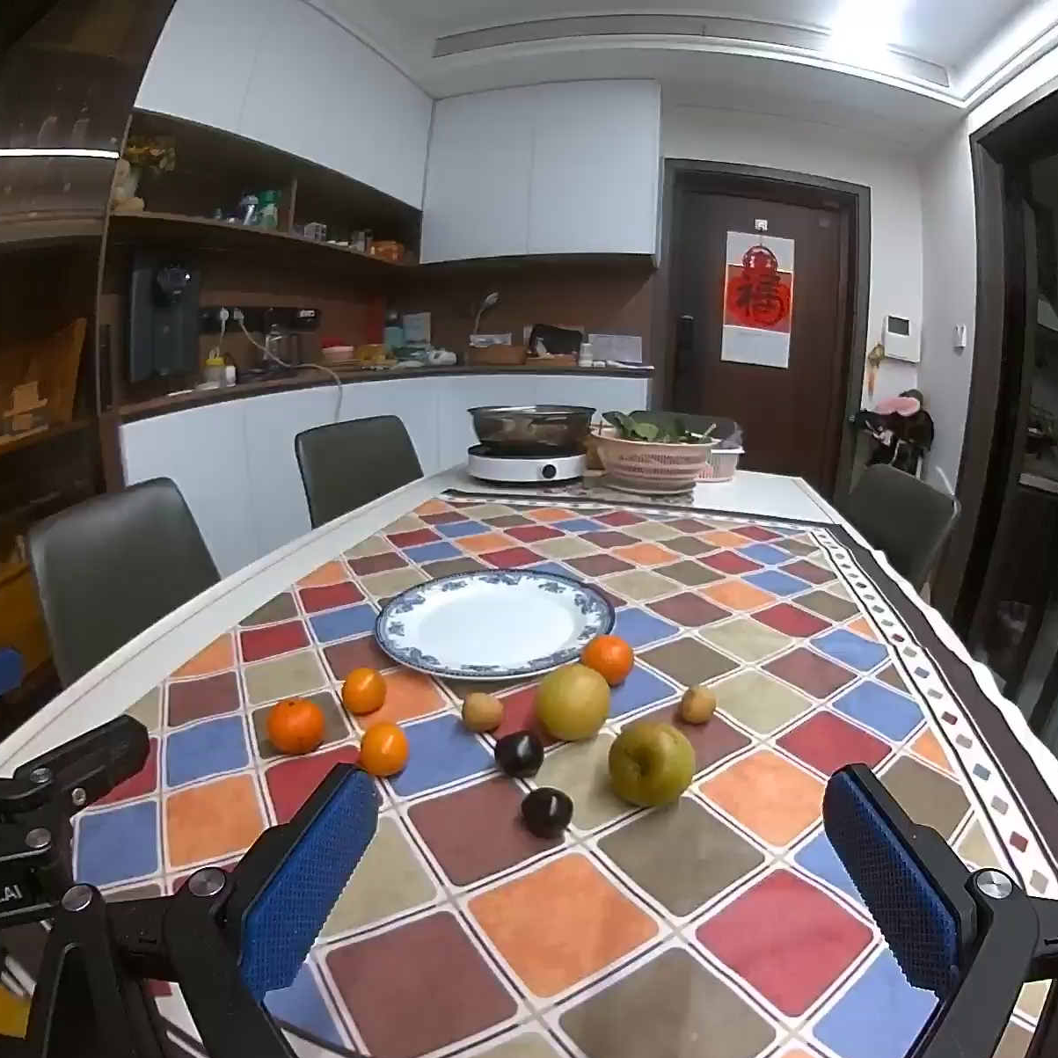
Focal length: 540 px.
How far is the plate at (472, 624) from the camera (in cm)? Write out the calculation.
Real size ≈ 21.4 cm
Opposite edges: (375, 625), (612, 625)
Size in pixels = 612 - 375 = 237 px
Distance = focal length · real size / size in pixels = 540 · 21.4 / 237 = 48.8 cm
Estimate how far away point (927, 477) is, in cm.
199.0
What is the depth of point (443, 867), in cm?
24.7
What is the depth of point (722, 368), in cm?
237.8
